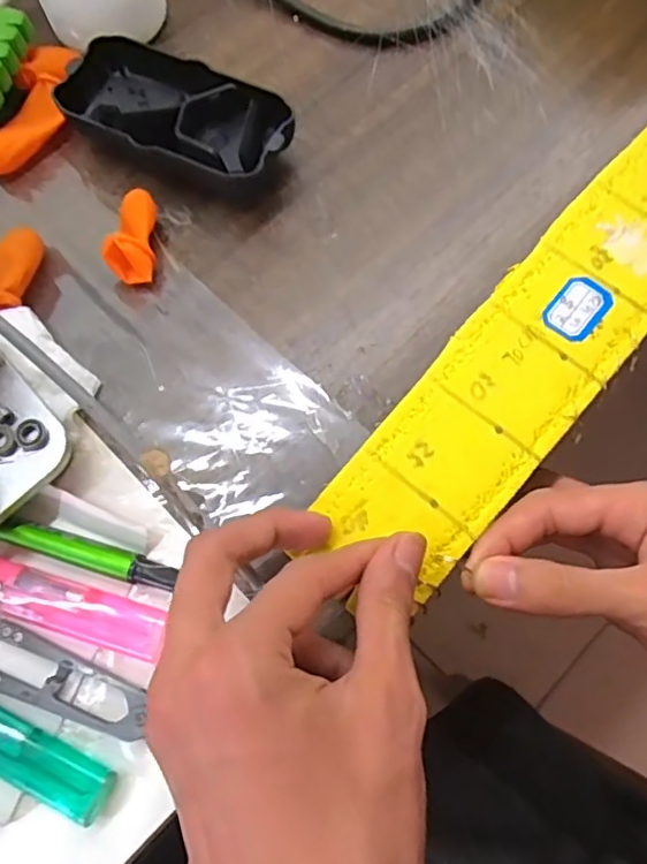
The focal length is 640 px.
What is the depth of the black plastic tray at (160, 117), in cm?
30.6
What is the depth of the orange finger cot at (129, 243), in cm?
29.2
